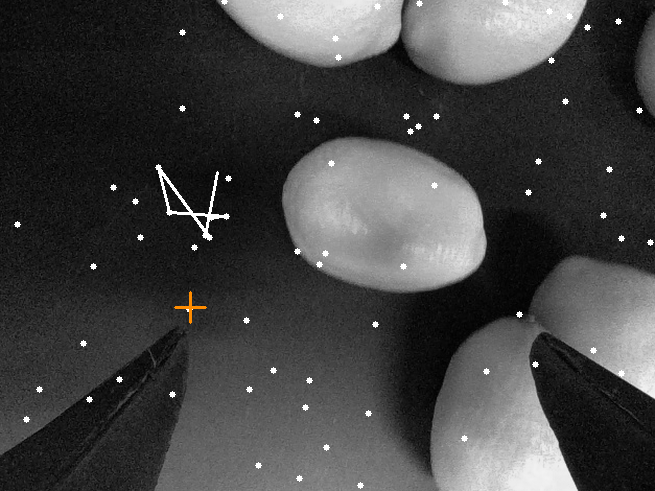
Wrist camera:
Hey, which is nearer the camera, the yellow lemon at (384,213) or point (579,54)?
The yellow lemon at (384,213) is closest.
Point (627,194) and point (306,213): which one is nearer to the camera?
Point (306,213) is closest.
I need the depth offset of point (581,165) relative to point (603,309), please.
Roughly 0.063 metres farther from the camera.
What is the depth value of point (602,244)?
0.221 metres from the camera.
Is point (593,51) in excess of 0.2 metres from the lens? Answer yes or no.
yes
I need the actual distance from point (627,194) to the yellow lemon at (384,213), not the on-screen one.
roughly 0.174 metres
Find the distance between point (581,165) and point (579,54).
roughly 0.065 metres
